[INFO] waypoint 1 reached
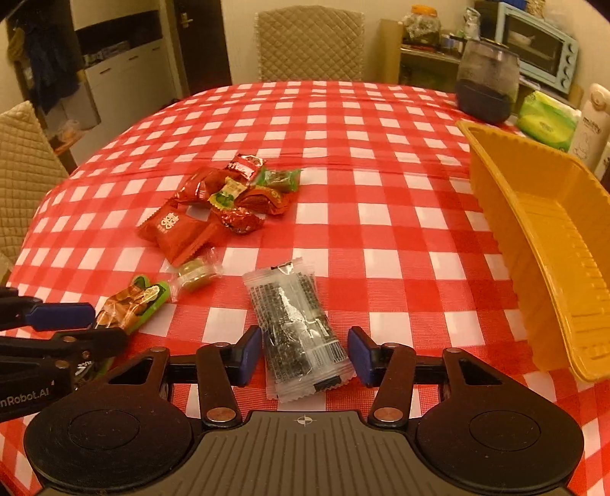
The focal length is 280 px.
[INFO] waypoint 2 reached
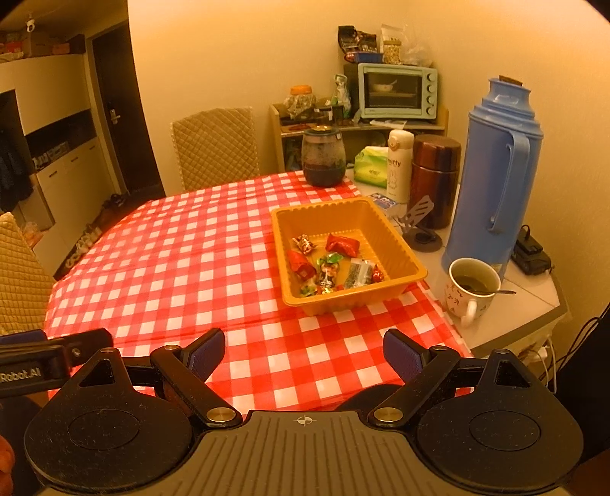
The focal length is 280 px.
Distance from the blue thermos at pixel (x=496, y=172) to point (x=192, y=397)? Approximately 43.1 centimetres.
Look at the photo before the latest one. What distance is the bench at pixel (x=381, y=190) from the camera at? Approximately 26.9 centimetres.
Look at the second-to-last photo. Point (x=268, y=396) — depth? Approximately 12.9 centimetres.
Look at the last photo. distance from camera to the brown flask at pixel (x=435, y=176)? Approximately 53.9 centimetres.
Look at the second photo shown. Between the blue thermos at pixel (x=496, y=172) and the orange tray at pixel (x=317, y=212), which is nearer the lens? The blue thermos.
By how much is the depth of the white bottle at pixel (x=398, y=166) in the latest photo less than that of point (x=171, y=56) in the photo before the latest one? 154.0 centimetres.
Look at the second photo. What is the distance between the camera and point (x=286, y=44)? Approximately 124.0 centimetres.
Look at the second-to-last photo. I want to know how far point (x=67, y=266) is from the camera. Approximately 22.6 centimetres.
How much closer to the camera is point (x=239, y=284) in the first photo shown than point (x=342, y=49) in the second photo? 105.5 centimetres.
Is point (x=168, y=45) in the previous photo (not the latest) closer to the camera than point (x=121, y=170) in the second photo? Yes.
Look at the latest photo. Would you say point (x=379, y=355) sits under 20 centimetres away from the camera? No.
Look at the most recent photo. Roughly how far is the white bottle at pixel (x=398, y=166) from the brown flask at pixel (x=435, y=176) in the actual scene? Approximately 12.8 centimetres.
